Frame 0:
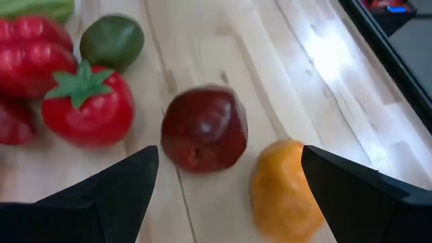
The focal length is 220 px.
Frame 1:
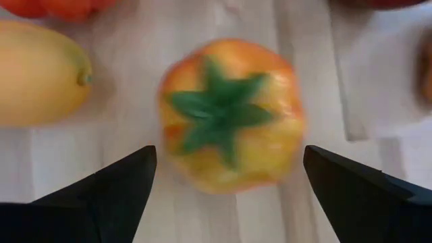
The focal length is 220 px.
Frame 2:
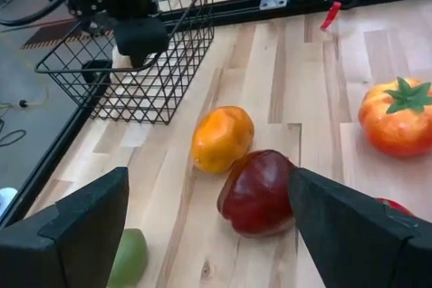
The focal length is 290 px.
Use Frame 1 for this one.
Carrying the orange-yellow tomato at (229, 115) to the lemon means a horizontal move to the left in the frame.
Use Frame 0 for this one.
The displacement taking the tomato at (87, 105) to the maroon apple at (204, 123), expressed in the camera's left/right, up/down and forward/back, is 84 mm right, 13 mm down and 6 mm forward.
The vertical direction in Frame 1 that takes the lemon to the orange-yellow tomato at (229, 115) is down.
